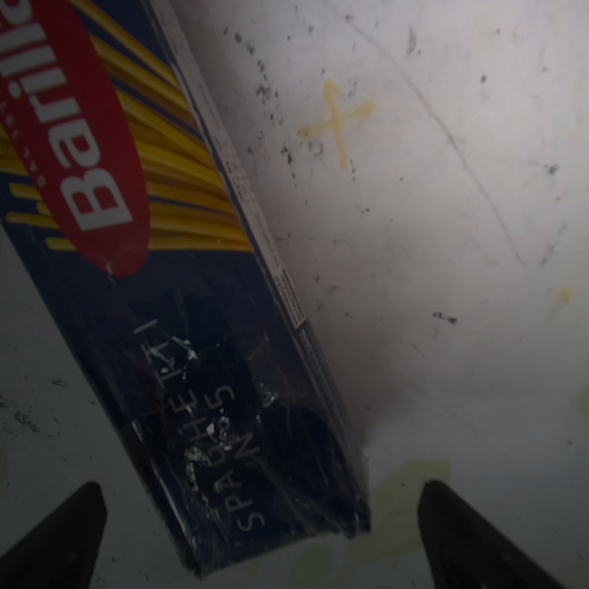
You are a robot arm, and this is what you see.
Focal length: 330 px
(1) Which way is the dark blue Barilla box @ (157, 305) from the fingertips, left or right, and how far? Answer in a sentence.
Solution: The left-right offset of the dark blue Barilla box @ (157, 305) with respect to the end effector is 27 millimeters left.
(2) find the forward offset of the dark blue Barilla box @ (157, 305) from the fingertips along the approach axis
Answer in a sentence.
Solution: The axial distance from the jaws to the dark blue Barilla box @ (157, 305) is 19 millimeters.
